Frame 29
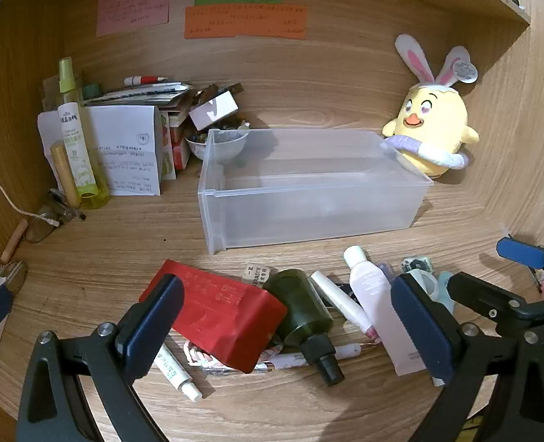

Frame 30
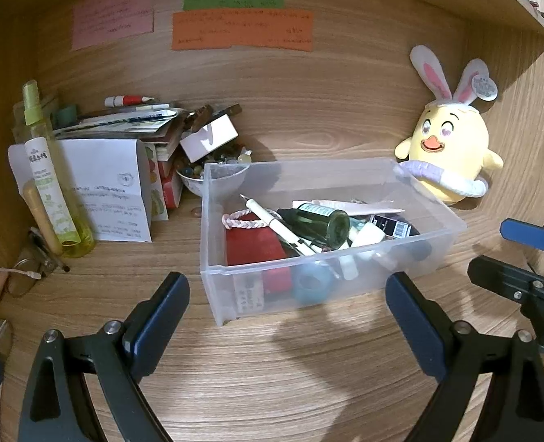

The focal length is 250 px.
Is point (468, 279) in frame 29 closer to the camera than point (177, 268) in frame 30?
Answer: Yes
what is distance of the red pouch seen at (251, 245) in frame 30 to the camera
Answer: 254mm
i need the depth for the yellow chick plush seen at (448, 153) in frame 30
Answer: 300mm
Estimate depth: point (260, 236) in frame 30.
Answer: 268mm
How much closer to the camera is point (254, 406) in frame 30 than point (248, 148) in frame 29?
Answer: 200mm
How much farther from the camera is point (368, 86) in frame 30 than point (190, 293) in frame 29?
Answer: 173mm
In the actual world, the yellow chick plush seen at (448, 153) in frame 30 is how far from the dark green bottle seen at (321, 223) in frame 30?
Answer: 243mm
